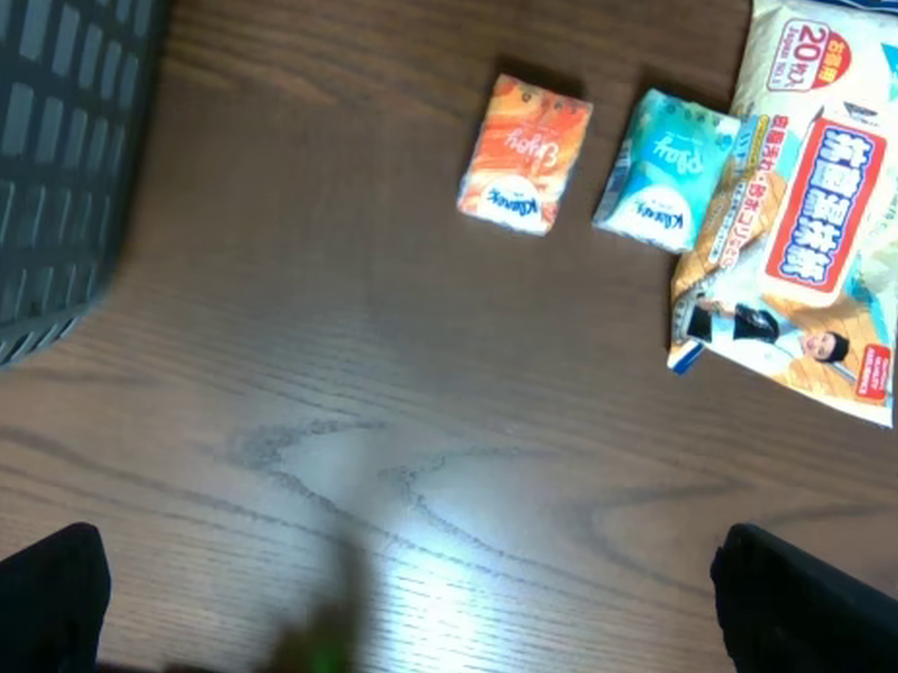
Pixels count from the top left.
**Report the longest visible dimension of the teal packet at [681, 136]. Measure in inches. Leave out the unit.**
2.9

**Tell me how wide the teal packet at [681, 136] is. Measure in inches. Leave out the unit.**
2.1

**Tell me how far into the scene the teal packet at [681, 136] sits, measured from the camera. Measure in inches. Leave out the unit.**
12.8

